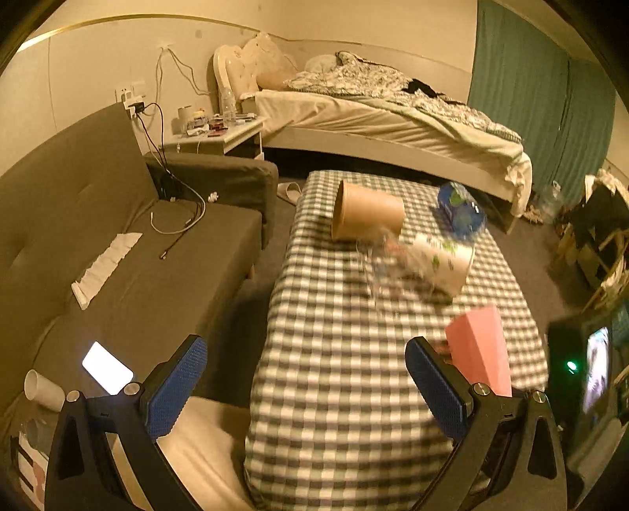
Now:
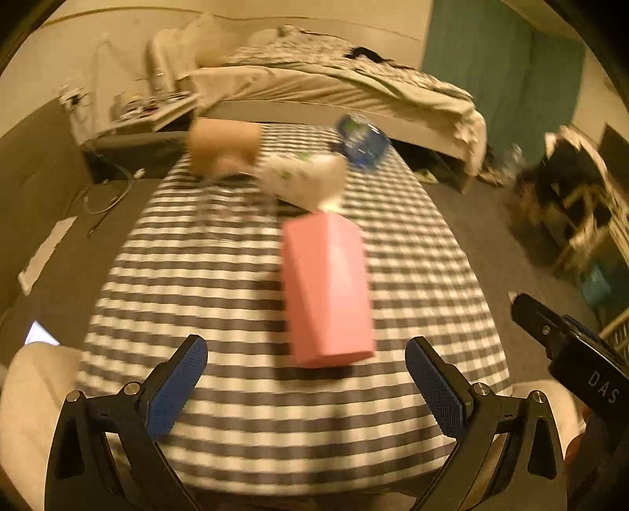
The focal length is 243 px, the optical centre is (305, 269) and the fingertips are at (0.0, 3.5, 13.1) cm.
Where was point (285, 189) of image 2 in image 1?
[434, 274]
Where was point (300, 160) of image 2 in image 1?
[445, 249]
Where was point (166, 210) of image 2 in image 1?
[314, 272]
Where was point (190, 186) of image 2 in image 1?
[328, 247]
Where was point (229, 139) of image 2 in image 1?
[380, 214]
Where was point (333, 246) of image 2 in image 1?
[499, 340]
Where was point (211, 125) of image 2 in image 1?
[361, 195]
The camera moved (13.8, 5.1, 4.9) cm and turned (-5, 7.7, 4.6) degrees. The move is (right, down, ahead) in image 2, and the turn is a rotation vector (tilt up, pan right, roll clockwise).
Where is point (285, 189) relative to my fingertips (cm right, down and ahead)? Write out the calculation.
Same point in image 1: (434, 274)
Lens distortion: too large to triangulate
Depth by eye ≈ 23.5 cm
Right of the camera ≈ -2.0 cm
Down from the camera ≈ -8.1 cm
From the fingertips = (right, down, depth) - fingertips = (-2.0, -8.1, 23.5) - (0.0, 3.5, 13.1) = (-2.0, -11.6, 10.4) cm
Would the fingertips close on that exact spot? no
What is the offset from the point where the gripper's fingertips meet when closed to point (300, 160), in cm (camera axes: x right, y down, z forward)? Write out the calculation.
Same point in image 1: (445, 249)
Lens distortion: too large to triangulate
Depth by eye ≈ 22.4 cm
Right of the camera ≈ -0.5 cm
Down from the camera ≈ -10.8 cm
From the fingertips = (right, down, depth) - fingertips = (-0.5, -10.8, 22.4) - (0.0, 3.5, 13.1) = (-0.5, -14.3, 9.3) cm
Would the fingertips close on that exact spot? no
